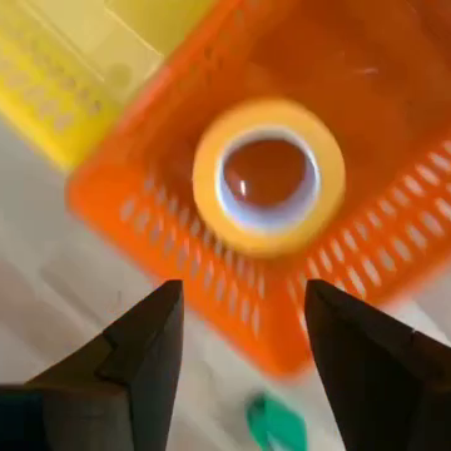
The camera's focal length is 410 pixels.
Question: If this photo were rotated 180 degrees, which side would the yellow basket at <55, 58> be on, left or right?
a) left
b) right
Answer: b)

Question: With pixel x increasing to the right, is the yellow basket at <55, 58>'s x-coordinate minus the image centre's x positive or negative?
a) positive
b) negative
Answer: b)

